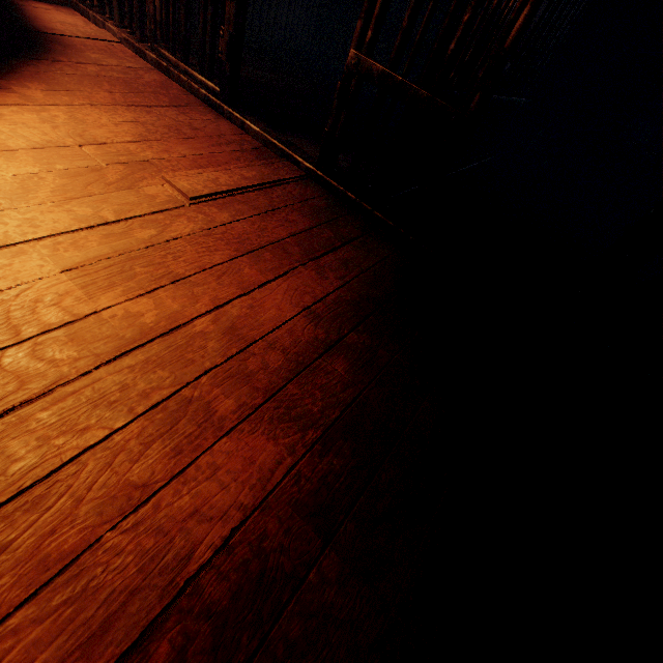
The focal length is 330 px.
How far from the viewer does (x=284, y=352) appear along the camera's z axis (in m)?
1.48

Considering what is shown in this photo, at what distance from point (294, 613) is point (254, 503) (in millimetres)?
305

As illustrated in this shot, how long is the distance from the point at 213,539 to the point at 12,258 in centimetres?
136

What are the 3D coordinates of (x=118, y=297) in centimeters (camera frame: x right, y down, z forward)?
(-89, -14, 138)

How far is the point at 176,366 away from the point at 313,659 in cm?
99

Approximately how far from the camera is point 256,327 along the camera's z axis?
1.52 m

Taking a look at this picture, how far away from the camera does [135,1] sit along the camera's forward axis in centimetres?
302

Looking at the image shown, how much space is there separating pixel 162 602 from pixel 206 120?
10.5 ft

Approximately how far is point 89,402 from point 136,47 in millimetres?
3770

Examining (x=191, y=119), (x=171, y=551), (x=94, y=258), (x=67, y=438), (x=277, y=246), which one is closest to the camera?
(x=171, y=551)

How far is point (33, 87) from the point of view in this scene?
7.29 feet

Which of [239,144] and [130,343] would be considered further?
[239,144]

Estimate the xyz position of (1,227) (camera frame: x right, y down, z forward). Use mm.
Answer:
(-1412, -446, 1419)

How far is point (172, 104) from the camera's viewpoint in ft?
9.08

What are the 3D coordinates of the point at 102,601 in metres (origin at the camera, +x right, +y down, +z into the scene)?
(-0.56, 0.65, 0.80)

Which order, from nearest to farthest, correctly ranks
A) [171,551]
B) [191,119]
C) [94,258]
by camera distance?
1. [171,551]
2. [94,258]
3. [191,119]

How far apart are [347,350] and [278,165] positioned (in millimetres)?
1811

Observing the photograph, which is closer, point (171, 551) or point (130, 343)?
point (171, 551)

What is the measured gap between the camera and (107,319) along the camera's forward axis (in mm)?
1303

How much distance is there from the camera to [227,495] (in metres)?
1.04

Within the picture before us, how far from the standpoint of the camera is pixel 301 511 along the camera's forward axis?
109 cm

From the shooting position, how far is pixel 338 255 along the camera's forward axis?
212 centimetres

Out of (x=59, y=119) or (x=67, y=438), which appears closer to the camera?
(x=67, y=438)
